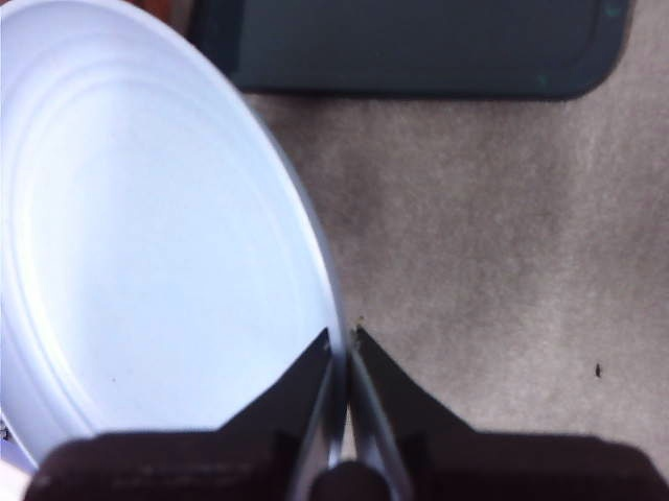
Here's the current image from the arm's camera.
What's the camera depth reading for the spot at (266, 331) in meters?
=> Around 0.156 m.
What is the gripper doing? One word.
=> Grasping
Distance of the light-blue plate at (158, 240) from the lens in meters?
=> Around 0.172 m.
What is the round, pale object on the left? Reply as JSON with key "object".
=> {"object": "plate"}
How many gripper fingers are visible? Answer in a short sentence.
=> Two gripper fingers are visible.
